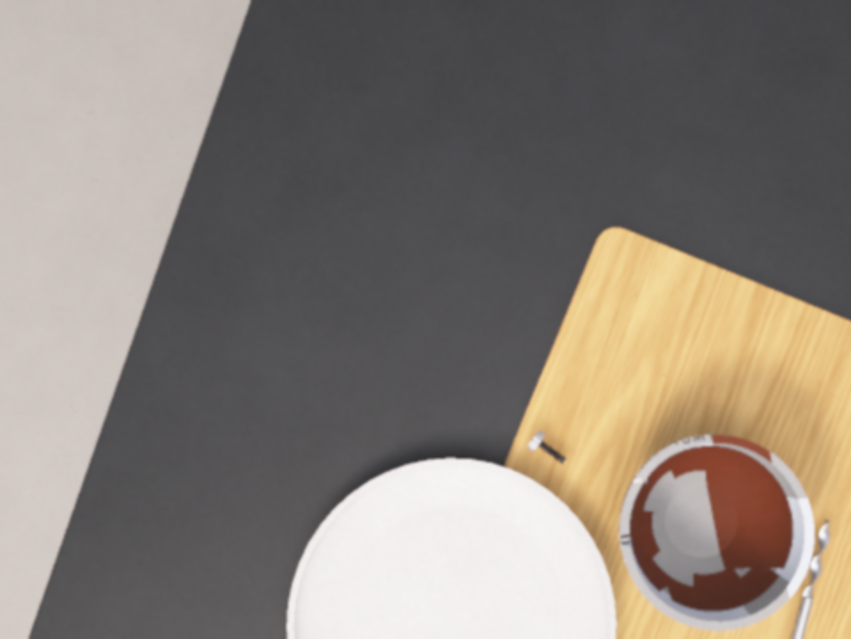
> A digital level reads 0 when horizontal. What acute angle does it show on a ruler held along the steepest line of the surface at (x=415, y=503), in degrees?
approximately 14°
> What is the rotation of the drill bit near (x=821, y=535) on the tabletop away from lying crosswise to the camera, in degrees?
approximately 73°
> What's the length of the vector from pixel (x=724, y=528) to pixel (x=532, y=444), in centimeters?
approximately 11.6cm
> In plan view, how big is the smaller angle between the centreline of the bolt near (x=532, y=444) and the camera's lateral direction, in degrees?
approximately 36°
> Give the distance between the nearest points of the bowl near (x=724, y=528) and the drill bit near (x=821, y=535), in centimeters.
approximately 2.8cm
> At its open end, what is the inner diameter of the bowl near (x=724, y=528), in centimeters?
approximately 8.9cm
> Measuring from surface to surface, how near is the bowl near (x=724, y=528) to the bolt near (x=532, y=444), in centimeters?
approximately 4.2cm
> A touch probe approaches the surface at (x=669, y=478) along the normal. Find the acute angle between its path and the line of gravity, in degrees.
approximately 48°
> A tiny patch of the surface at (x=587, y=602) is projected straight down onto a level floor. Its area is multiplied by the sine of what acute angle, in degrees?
approximately 71°
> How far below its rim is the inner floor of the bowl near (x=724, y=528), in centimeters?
approximately 4.7cm
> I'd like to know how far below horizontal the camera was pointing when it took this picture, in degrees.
approximately 83°
